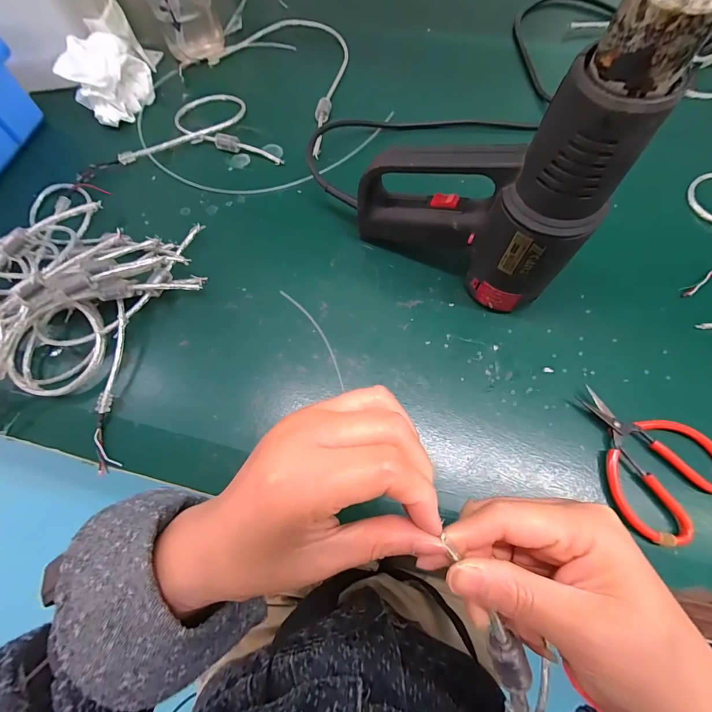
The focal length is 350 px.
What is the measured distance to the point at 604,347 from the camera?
309 mm

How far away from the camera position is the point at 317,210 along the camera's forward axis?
374 mm

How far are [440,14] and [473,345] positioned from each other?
0.59 meters

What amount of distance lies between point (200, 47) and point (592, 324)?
0.58 m

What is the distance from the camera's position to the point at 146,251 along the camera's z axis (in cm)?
34.8

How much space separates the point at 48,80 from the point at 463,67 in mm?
628

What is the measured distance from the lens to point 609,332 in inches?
12.34

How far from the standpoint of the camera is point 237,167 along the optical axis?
0.40 m

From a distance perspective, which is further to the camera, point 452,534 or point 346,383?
point 346,383

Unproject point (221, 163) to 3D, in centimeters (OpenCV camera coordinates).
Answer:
(-15.3, -21.9, 39.9)

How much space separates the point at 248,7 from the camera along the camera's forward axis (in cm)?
50.7

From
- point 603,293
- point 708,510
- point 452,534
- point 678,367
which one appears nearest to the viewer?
point 452,534

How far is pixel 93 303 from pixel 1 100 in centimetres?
28.0

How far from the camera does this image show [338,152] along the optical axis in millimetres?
403

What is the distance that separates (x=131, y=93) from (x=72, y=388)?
0.37 meters

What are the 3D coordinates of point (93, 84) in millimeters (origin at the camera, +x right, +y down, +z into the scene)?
(-297, -308, 397)

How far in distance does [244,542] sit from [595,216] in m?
0.27

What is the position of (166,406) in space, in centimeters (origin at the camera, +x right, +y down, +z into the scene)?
(-16.6, 4.4, 30.6)

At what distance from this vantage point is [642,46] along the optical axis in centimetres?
14.8

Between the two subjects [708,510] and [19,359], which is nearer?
[708,510]

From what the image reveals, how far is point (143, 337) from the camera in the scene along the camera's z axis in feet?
1.09

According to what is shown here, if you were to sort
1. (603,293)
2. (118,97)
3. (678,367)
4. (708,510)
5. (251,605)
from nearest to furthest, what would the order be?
1. (251,605)
2. (708,510)
3. (678,367)
4. (603,293)
5. (118,97)

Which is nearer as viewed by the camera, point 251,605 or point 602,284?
point 251,605
